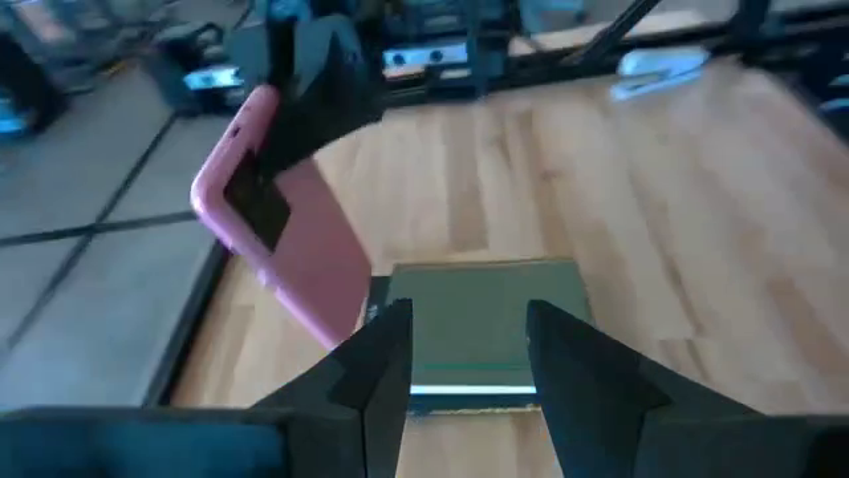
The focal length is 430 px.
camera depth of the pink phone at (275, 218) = 19.5 cm
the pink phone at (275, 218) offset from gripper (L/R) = left 8.0 cm
